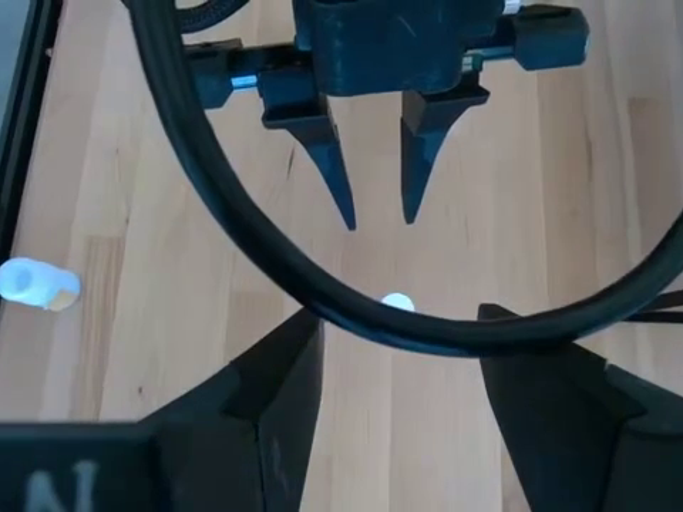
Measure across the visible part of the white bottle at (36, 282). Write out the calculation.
Actual size ≈ 3.3 cm
Endpoints: (32, 304), (42, 261)
Size in the image = √((42 − 32)² + (304 − 261)²) = 44 px
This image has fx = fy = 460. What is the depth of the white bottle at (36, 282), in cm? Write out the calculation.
Distance = focal length × actual size ÷ size in the image = 460 × 3.3 ÷ 44 = 34.5 cm
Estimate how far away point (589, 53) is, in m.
0.48
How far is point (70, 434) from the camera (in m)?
0.03
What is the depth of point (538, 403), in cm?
7.7
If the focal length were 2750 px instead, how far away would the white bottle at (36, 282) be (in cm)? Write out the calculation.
Distance = focal length × actual size ÷ size in the image = 2750 × 3.3 ÷ 44 = 206.2 cm
